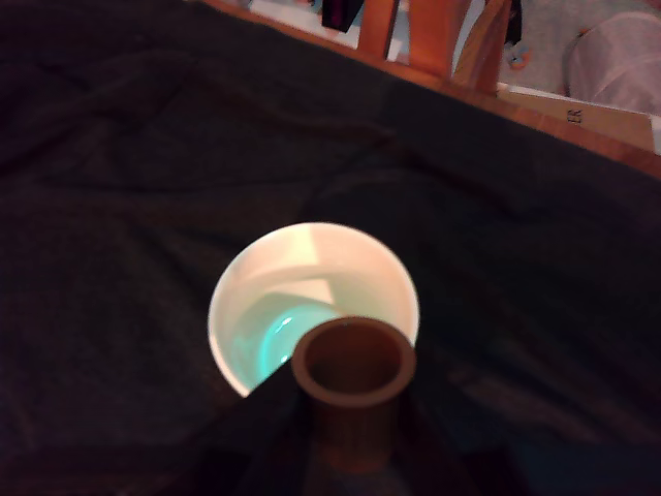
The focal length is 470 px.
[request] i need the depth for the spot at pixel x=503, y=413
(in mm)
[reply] 244 millimetres
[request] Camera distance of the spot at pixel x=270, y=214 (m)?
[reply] 0.306 metres
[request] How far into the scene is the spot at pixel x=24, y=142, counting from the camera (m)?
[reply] 0.327 metres
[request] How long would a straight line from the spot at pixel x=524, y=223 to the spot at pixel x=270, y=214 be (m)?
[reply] 0.166 metres
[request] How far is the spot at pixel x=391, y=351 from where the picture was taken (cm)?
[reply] 10.4 centimetres
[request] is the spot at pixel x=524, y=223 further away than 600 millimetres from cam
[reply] no
